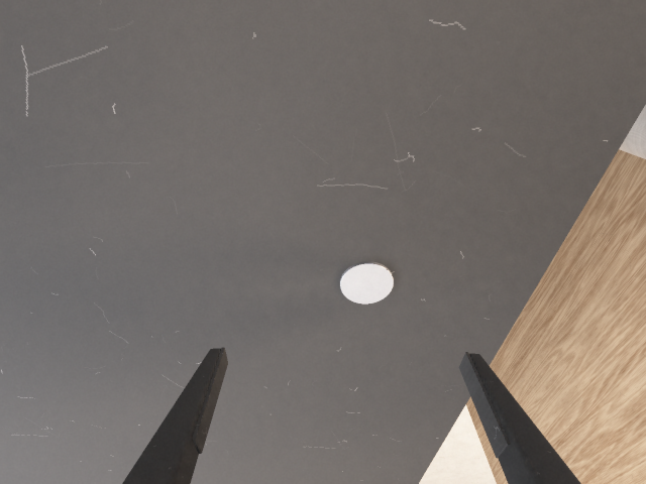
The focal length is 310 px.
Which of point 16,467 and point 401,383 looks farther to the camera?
point 16,467

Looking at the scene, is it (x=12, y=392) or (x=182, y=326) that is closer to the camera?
(x=182, y=326)

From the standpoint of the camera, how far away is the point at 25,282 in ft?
0.48

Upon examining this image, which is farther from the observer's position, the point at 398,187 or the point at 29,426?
the point at 29,426

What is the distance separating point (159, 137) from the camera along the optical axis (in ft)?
0.36

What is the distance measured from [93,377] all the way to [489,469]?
7.393 ft

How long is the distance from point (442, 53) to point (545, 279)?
2.050 ft

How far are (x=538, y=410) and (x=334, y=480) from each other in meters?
0.50

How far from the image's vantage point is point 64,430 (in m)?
0.22

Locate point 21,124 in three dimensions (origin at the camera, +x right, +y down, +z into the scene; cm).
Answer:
(-10.5, -4.1, 10.7)

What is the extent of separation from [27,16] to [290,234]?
0.10 meters

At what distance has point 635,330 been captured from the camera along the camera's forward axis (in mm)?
411

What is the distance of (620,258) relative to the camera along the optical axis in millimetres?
438

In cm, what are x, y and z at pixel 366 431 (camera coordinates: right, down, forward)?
(3.2, 13.6, 22.2)

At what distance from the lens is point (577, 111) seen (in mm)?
103

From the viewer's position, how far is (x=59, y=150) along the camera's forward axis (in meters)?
0.11

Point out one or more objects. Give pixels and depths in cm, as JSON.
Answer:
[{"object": "coin", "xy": [366, 282], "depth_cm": 14.2}]

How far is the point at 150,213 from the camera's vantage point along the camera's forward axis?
4.94 inches
